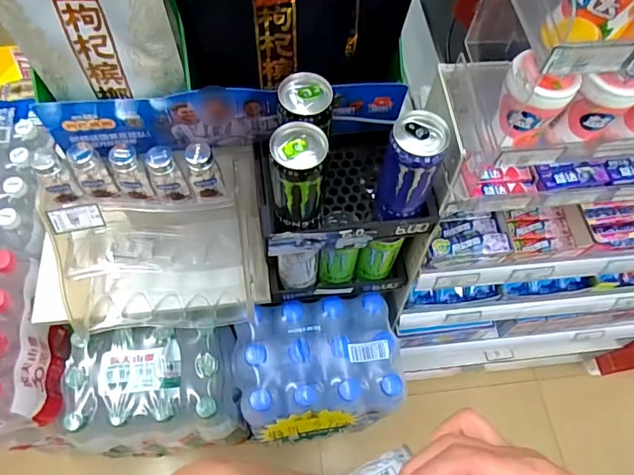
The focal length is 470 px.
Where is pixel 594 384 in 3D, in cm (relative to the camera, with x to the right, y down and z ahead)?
(74.2, 39.2, 125.2)

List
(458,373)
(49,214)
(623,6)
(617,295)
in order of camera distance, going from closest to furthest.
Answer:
(623,6) < (49,214) < (617,295) < (458,373)

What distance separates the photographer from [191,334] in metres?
0.713

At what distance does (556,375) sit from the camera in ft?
4.228

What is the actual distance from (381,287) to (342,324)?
8.8cm

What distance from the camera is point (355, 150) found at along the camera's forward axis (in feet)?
2.011

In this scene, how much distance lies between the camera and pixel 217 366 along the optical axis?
0.699 meters

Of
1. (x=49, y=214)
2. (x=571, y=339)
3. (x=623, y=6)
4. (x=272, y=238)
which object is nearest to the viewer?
(x=623, y=6)

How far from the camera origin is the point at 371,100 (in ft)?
1.810

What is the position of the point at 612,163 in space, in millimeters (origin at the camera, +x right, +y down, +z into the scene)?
(339, -85, 537)

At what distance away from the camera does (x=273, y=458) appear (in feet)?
4.012

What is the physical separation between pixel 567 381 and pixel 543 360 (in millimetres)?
76

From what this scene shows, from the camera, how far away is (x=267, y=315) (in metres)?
0.737

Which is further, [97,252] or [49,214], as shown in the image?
[97,252]

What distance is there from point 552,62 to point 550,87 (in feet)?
0.178

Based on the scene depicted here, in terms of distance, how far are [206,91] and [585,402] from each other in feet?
4.183

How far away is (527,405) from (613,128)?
0.964 m

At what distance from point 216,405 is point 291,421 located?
0.109 metres

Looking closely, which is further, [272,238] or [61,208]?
[61,208]

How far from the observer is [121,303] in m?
0.713

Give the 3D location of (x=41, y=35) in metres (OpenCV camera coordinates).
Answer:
(-0.270, -0.197, 0.459)

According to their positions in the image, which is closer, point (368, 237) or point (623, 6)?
point (623, 6)

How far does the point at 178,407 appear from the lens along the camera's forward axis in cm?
66.7
